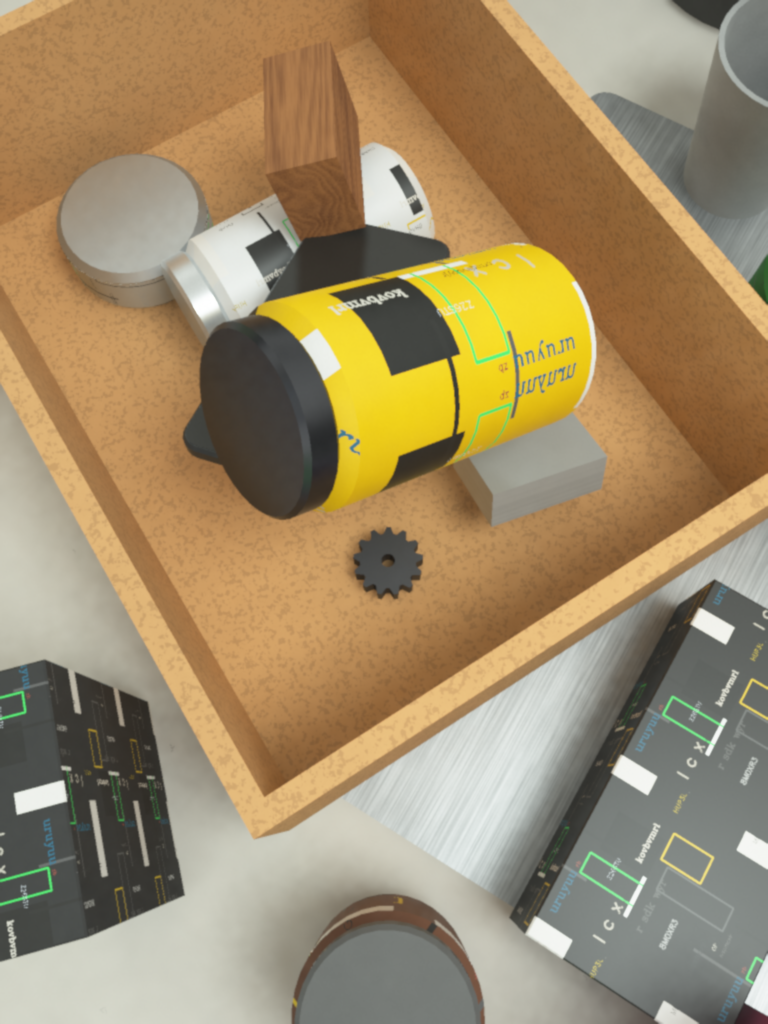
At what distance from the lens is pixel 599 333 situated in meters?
0.54

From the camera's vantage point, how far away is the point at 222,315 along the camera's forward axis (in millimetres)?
478

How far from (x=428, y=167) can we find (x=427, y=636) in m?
0.29

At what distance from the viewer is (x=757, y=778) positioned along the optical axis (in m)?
0.41

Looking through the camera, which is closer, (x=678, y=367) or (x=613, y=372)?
(x=678, y=367)

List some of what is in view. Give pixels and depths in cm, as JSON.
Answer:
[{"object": "block", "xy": [534, 471], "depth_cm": 45.2}, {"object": "can", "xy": [130, 226], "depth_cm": 52.0}]

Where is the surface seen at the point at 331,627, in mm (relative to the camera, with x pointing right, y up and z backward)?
(-27, -60, -487)

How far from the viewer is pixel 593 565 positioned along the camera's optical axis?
0.49 meters

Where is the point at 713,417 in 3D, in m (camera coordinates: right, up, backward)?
(0.168, 0.048, -0.477)

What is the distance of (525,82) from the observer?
46.5 centimetres

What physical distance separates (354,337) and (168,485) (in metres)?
0.22

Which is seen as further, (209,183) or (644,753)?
(209,183)

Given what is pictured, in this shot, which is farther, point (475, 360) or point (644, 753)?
point (644, 753)

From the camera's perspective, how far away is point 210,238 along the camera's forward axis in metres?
0.48

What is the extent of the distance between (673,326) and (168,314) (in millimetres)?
281

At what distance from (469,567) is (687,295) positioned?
173 millimetres

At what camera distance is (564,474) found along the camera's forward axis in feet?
1.49

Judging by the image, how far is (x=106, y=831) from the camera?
358 mm
